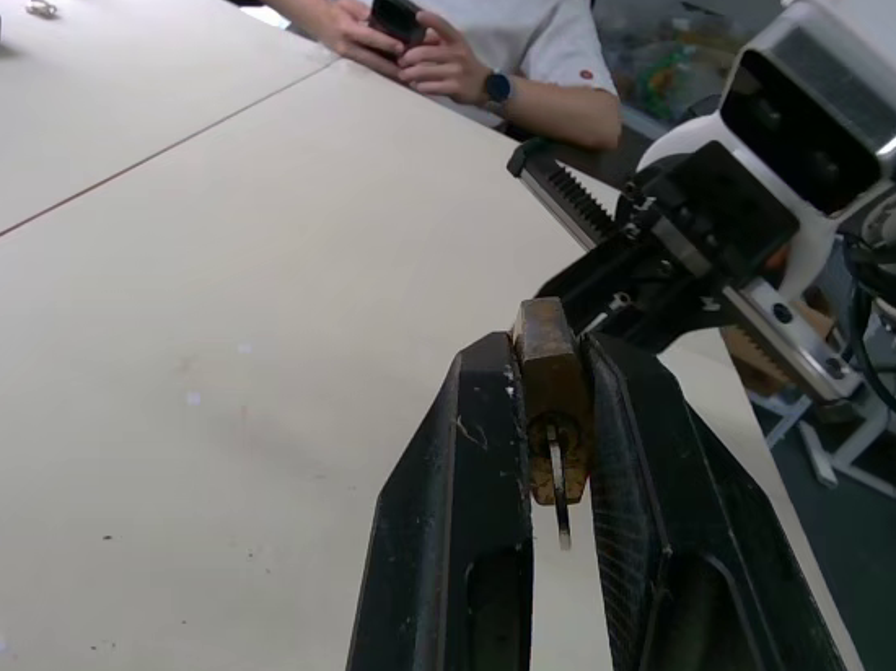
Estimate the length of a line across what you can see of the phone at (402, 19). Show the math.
True size ≈ 6.3 cm
Endpoints: (373, 2), (423, 32)
Size in the image = √((423 - 373)² + (32 - 2)²) = 58 px
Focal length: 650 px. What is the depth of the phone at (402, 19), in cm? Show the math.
Depth = focal length × true size / size in the image = 650 × 6.3 / 58 = 70.6 cm
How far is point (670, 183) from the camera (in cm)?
16.9
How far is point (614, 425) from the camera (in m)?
0.07
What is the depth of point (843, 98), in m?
0.14
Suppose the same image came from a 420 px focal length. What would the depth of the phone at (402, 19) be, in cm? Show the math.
Depth = focal length × true size / size in the image = 420 × 6.3 / 58 = 45.6 cm
